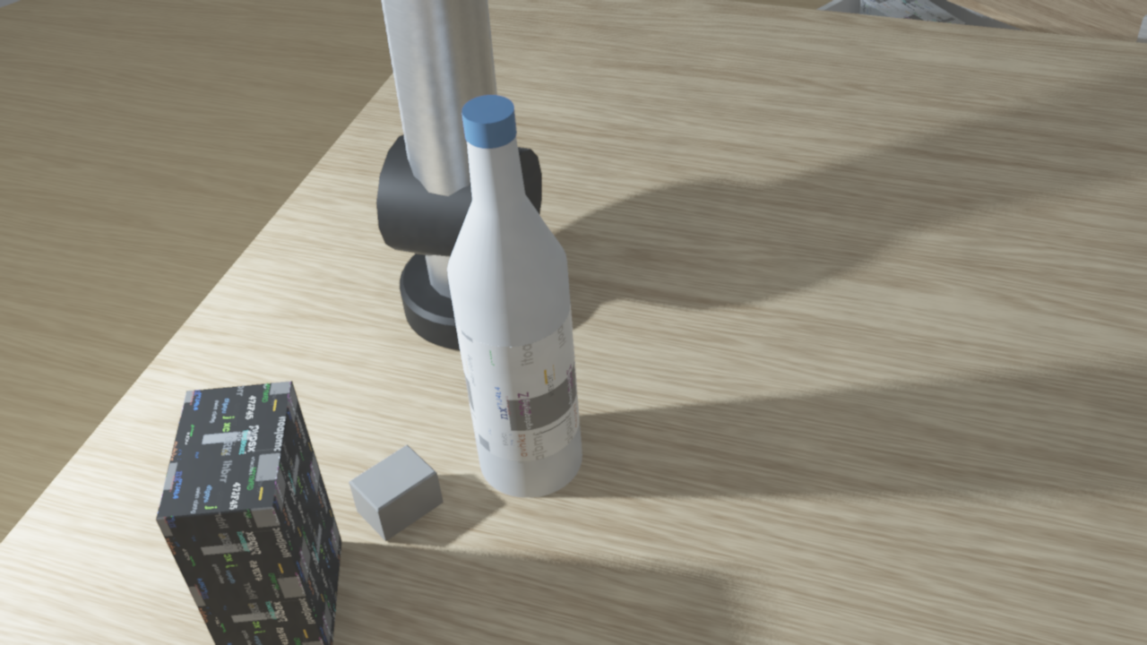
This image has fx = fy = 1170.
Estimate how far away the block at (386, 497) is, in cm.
81.2
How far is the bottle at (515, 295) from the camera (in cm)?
74.3
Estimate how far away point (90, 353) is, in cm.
196.6
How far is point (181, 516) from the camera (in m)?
0.642
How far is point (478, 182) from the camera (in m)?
0.687
